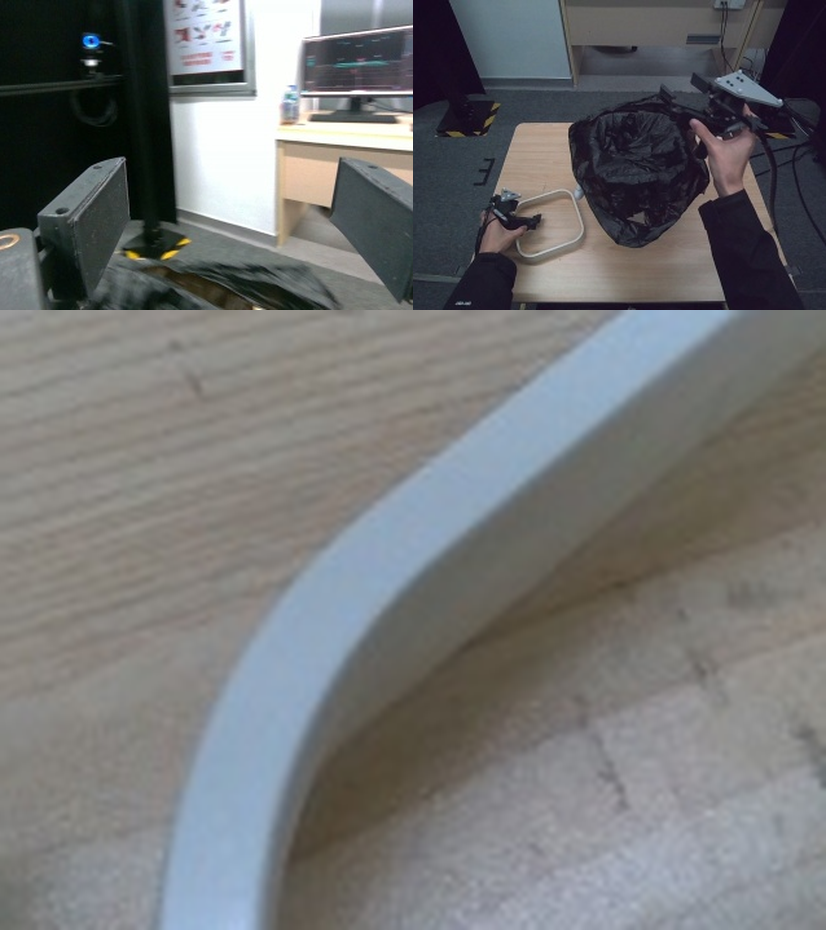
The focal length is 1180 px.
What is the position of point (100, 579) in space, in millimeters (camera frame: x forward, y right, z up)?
(115, -30, 4)

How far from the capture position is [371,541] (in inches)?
3.00

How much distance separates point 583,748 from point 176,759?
0.037 m

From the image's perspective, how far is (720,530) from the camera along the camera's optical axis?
0.120 metres

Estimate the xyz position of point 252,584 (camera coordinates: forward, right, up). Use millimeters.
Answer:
(115, -16, 3)

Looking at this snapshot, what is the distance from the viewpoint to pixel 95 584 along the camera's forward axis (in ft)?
0.376

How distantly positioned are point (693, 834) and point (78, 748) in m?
0.056

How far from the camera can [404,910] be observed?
0.327 ft

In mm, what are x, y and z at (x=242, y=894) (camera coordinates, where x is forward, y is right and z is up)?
(66, -10, -16)

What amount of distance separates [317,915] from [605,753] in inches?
1.19

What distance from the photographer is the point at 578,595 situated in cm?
11.6

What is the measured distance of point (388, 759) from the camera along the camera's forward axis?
10.6cm

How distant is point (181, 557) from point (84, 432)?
1.8cm

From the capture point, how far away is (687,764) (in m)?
0.107

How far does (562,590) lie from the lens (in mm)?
116

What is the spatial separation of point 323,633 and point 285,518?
4.7 centimetres

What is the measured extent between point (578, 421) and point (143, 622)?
50mm

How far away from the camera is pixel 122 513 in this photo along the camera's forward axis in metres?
0.119
